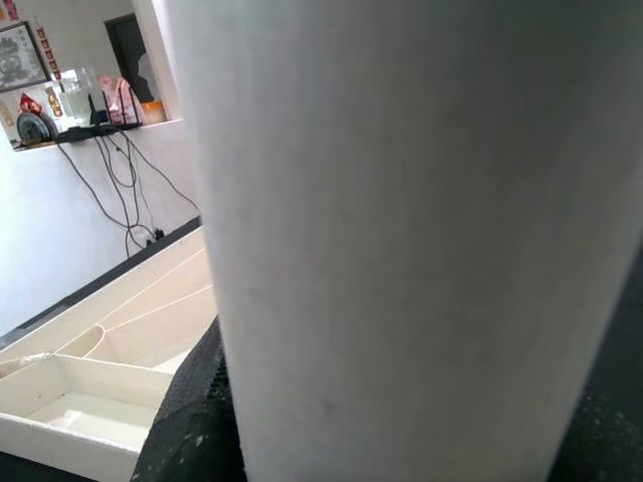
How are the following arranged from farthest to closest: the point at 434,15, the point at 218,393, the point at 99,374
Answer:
1. the point at 99,374
2. the point at 218,393
3. the point at 434,15

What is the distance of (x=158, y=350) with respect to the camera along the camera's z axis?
345 mm

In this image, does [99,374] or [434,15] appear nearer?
[434,15]

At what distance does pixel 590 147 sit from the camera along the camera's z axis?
0.139 ft

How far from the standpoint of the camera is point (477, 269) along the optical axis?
46 mm

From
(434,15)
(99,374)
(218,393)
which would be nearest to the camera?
(434,15)

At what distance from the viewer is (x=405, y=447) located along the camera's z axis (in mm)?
57

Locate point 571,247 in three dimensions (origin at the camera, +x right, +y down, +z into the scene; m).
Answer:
(0.029, 0.001, 0.047)

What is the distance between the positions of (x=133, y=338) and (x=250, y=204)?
34.3 cm

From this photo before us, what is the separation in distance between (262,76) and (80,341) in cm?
37.5

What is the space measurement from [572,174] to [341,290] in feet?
0.093

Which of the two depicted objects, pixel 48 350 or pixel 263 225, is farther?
pixel 48 350

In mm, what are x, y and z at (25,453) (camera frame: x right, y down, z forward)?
(-196, 145, 270)

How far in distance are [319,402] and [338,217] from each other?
0.090 ft

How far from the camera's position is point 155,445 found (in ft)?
0.210

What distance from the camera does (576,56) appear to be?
1.52 inches

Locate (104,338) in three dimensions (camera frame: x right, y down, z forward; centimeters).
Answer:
(-17.8, 8.6, 33.4)

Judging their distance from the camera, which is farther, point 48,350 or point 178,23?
point 48,350

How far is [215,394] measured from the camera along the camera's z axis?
6.9cm

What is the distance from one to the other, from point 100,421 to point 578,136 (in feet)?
1.084

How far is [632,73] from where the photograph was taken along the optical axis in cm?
4.0

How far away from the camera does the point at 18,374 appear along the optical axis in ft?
0.983

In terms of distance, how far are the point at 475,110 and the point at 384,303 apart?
0.93 inches
